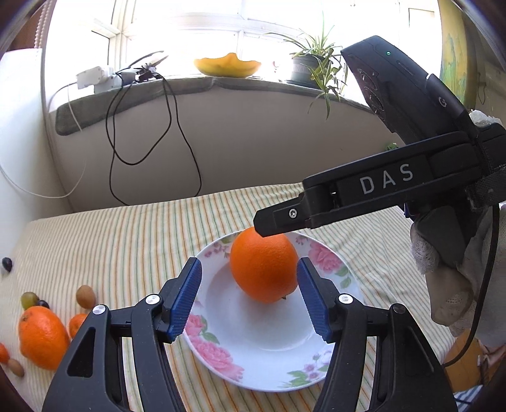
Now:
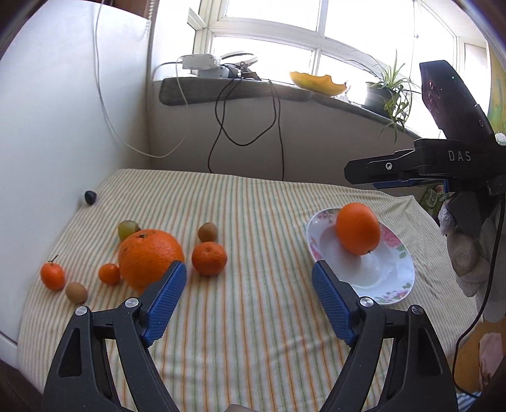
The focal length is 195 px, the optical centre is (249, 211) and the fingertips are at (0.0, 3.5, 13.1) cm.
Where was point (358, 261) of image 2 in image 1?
[272, 309]
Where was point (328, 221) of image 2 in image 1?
[224, 255]
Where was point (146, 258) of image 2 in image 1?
[30, 342]
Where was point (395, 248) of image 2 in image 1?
[333, 273]
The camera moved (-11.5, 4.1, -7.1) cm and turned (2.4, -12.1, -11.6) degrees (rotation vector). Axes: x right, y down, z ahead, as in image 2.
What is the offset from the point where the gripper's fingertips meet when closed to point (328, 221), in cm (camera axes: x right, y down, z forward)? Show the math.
In image 1: (224, 255)
Lens distortion: too large to triangulate
Depth by eye ~ 28.1 cm
Right of the camera ~ 12.2 cm
Down from the camera ~ 1.5 cm
Offset = (right, down, depth) - fingertips = (12.2, 1.5, 28.1) - (0.0, 3.5, 13.1) = (12.2, -2.0, 15.0) cm
Between the fingers? no
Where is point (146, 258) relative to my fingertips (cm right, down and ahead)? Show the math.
In image 1: (30, 342)
Lens distortion: too large to triangulate
Depth by eye ~ 16.0 cm
Right of the camera ~ -9.5 cm
Down from the camera ~ 4.3 cm
Offset = (right, down, depth) - fingertips = (-9.5, 4.3, 16.0) - (0.0, 3.5, 13.1) = (-9.5, 0.8, 2.9) cm
Between the fingers? no
